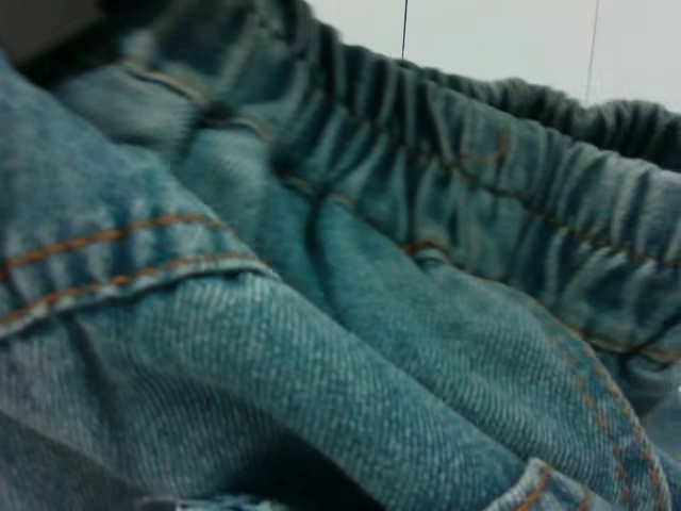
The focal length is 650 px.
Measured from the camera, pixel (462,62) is 109 centimeters away.
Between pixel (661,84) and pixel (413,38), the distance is 47 centimeters.
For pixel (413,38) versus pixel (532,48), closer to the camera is pixel (532,48).
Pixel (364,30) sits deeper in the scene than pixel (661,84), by 31 centimeters.
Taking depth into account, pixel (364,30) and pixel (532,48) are 30 centimeters apart.
